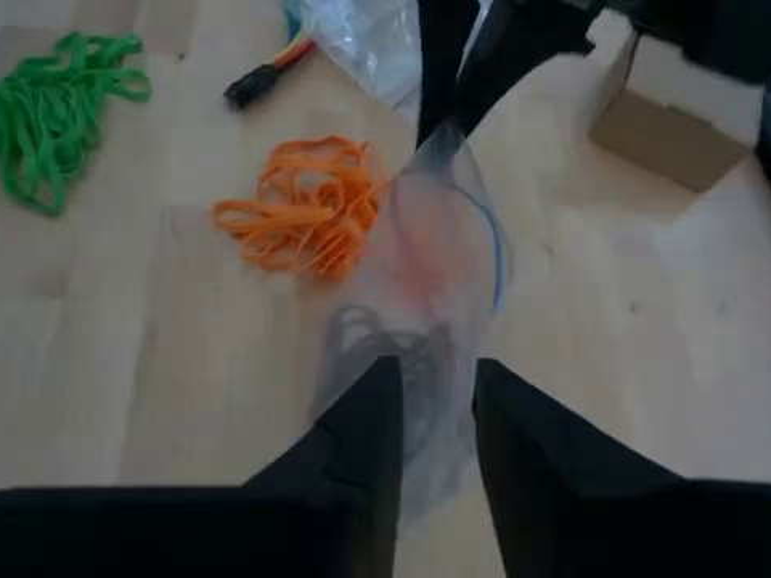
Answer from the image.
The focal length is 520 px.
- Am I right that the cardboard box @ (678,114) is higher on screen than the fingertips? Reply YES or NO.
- YES.
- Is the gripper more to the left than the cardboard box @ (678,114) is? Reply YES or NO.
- YES
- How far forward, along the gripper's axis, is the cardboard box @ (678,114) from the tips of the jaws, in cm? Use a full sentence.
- The gripper's remaining advance to be level with the cardboard box @ (678,114) is 29.9 cm.
